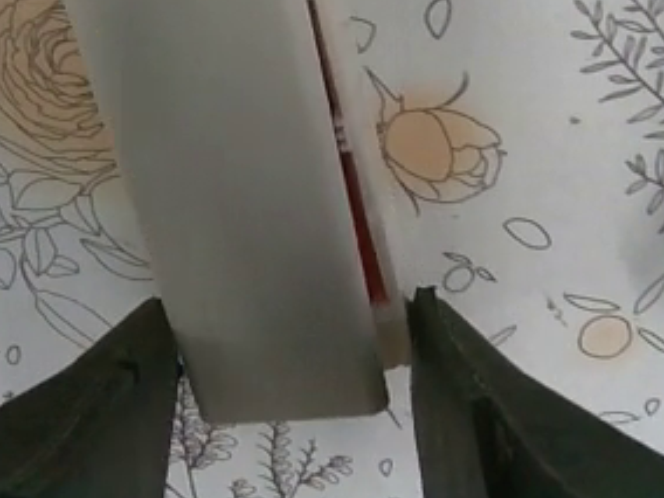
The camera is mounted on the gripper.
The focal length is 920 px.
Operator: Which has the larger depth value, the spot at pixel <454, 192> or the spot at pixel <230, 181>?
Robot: The spot at pixel <454, 192>, I'd say.
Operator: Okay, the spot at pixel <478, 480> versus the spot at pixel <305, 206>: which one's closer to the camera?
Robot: I'd say the spot at pixel <478, 480>.
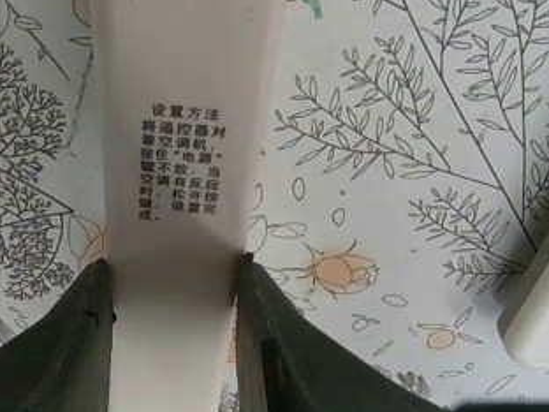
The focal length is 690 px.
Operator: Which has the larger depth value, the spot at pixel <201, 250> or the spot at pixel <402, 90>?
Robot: The spot at pixel <402, 90>, I'd say.
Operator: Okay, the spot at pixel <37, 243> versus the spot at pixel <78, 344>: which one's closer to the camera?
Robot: I'd say the spot at pixel <78, 344>.
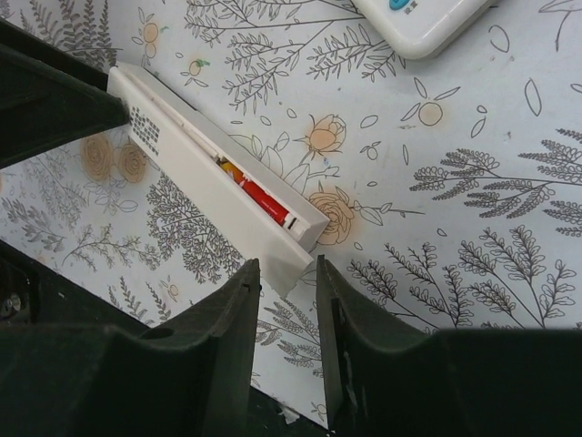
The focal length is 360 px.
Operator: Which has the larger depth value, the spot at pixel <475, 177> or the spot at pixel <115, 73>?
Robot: The spot at pixel <115, 73>, I'd say.
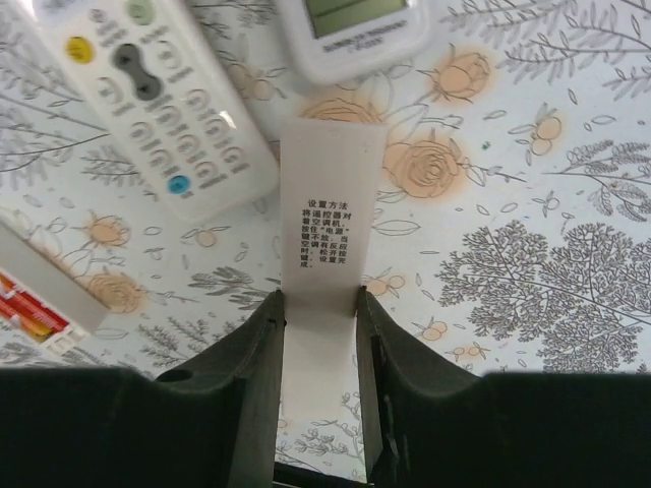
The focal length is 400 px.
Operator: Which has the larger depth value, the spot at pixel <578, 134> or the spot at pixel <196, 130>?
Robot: The spot at pixel <578, 134>, I'd say.
